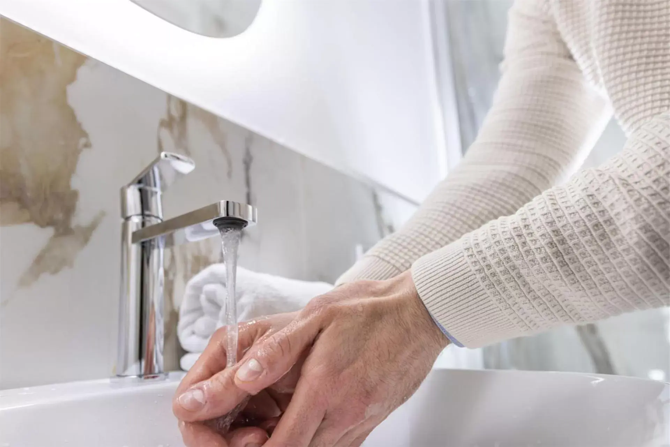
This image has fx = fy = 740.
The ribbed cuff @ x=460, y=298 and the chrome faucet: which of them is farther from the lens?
the chrome faucet
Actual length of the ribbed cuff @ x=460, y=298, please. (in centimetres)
8.5 centimetres
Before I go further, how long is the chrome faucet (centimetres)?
20.1 centimetres
